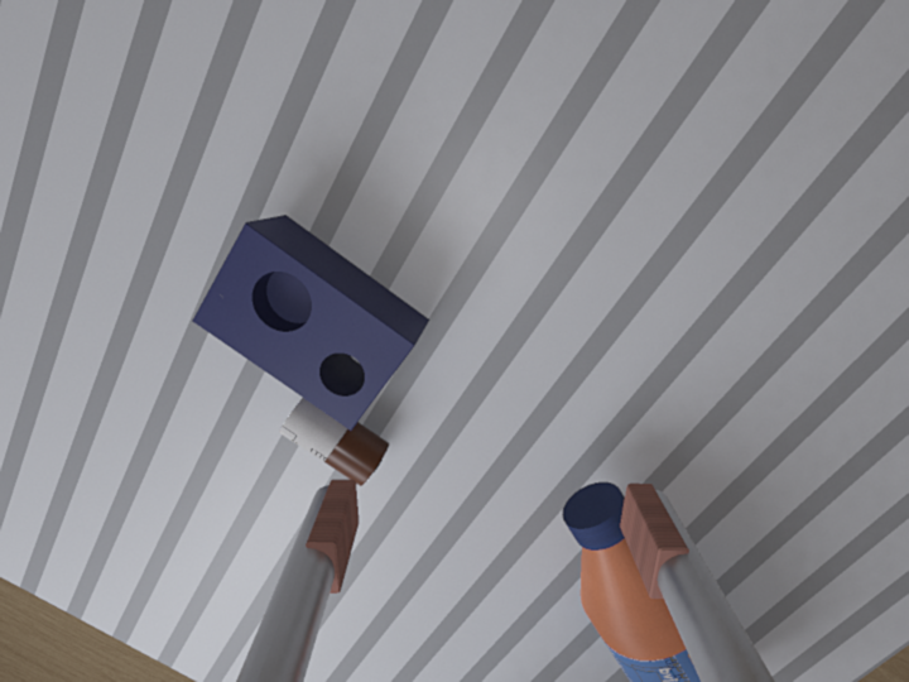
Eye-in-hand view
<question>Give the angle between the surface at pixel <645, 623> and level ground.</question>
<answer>28 deg</answer>
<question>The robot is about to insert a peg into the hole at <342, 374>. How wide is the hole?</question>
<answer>2.1 centimetres</answer>
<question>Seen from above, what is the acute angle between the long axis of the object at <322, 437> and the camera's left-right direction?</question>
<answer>35 deg</answer>
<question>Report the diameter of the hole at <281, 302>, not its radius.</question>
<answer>2.6 centimetres</answer>
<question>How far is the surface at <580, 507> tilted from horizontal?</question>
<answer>90 deg</answer>
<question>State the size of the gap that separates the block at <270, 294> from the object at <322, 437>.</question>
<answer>1.2 centimetres</answer>
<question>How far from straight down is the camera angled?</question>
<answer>20 deg</answer>
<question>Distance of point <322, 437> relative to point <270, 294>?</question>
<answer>7.3 centimetres</answer>
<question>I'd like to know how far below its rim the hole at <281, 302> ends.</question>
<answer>1.4 centimetres</answer>
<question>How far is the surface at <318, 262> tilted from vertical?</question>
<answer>0 deg</answer>
